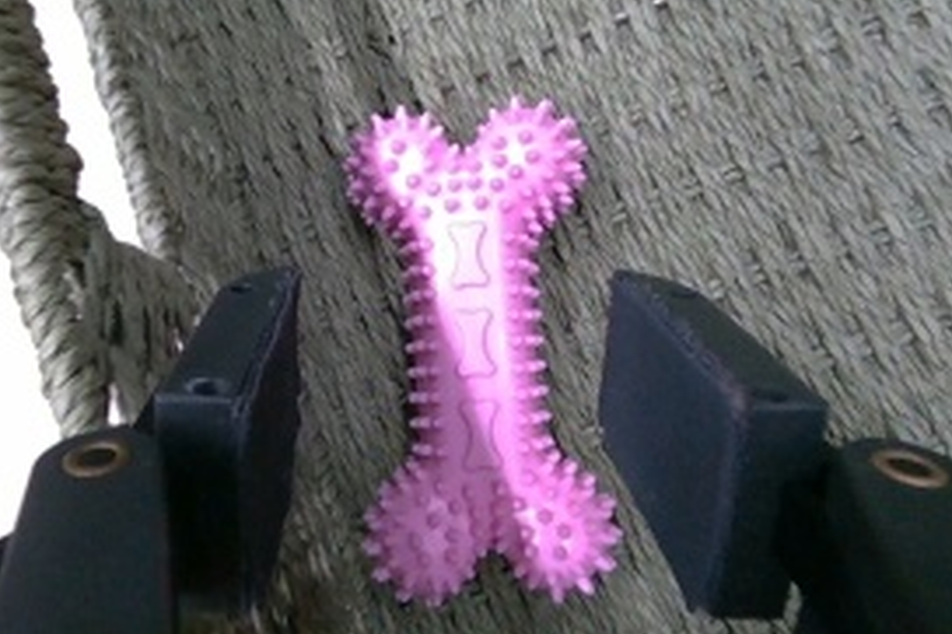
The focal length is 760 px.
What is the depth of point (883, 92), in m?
0.193
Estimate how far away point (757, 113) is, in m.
0.198
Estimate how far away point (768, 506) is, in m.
0.072
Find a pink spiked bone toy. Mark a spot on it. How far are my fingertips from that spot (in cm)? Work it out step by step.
Where the fingertips would meet: at (437, 313), depth ≈ 11.2 cm
Pink spiked bone toy: at (488, 492), depth ≈ 17.1 cm
Forward = object depth - fingertip depth = 17.1 - 11.2 = 5.9 cm
Right of the fingertips ≈ 1.6 cm
Down from the fingertips ≈ 4.4 cm
Straight-line distance = √(forward² + right² + down²) = √(5.9² + 1.6² + 4.4²) = 7.5 cm
